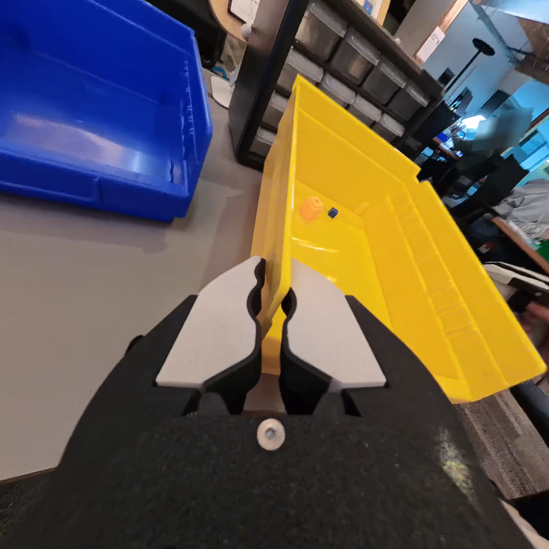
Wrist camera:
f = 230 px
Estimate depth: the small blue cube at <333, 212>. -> About 325 mm.
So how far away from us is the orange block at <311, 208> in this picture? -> The depth is 282 mm.
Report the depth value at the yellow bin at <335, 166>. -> That's 320 mm.
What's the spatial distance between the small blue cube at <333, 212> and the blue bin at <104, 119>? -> Estimated: 308 mm.
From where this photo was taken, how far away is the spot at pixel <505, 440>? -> That's 1339 mm.
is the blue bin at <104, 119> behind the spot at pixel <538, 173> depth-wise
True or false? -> false
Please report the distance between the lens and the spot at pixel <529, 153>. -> Looks like 4801 mm.
